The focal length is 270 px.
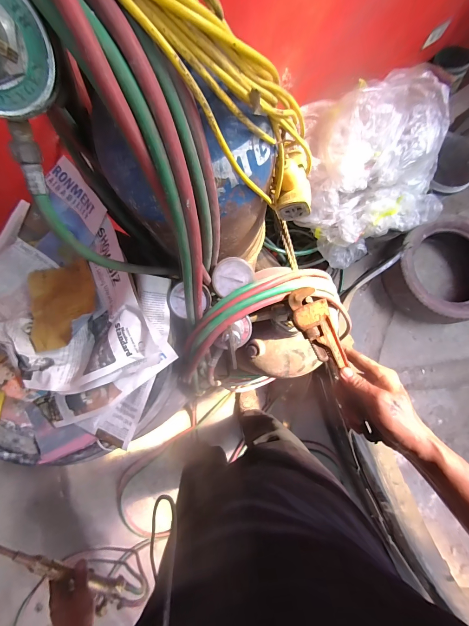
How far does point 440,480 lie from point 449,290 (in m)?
1.42

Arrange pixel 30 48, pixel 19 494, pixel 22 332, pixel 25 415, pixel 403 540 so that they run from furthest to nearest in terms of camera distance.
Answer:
pixel 19 494 > pixel 403 540 > pixel 25 415 > pixel 22 332 > pixel 30 48

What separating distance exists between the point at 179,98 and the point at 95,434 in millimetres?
467

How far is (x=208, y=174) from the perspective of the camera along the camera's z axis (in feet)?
0.86

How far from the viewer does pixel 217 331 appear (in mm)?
407

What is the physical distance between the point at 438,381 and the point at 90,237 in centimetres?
165.2

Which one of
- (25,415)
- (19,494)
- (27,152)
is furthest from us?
(19,494)

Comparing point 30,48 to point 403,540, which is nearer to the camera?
point 30,48

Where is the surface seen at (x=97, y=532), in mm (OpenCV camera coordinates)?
(-674, 1076, 1333)

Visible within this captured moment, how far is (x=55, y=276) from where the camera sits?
1.446 feet

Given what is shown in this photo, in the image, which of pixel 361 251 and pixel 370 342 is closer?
pixel 361 251

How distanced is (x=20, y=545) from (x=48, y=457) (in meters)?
1.52

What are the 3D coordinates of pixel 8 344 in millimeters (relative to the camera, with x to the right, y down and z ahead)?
(-326, 45, 391)

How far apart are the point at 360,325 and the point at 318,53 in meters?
1.10

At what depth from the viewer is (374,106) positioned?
0.88 meters

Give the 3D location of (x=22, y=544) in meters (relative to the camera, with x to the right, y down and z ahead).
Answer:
(-1.066, 1.164, 1.364)

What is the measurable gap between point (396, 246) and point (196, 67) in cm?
142.7

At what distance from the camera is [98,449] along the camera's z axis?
17.25 inches

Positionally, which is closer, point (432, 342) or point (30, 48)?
point (30, 48)

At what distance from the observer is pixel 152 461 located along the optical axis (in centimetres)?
129.9

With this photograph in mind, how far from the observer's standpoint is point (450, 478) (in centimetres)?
31.1

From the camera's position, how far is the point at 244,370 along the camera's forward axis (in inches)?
35.11

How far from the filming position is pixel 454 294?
1.39m
